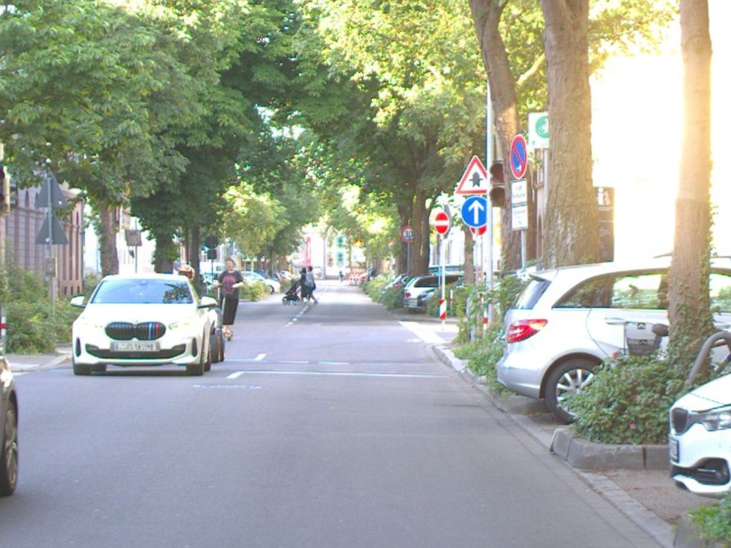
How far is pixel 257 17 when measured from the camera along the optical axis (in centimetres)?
6835

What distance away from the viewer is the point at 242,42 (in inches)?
2640

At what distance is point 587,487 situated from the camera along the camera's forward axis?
17283 millimetres

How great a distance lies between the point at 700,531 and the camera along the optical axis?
47.5 ft

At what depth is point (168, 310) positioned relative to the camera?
114ft

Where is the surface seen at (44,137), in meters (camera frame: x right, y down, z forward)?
(-6.00, -2.53, 47.46)

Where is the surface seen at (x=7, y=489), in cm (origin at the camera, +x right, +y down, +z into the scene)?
(-232, 138, 1644)

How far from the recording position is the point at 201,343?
1370 inches

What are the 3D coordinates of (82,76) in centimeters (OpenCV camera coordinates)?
(-498, -345, 4484)

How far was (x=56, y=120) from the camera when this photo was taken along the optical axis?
149 feet

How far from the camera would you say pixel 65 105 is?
177 ft

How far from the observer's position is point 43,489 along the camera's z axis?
1685cm
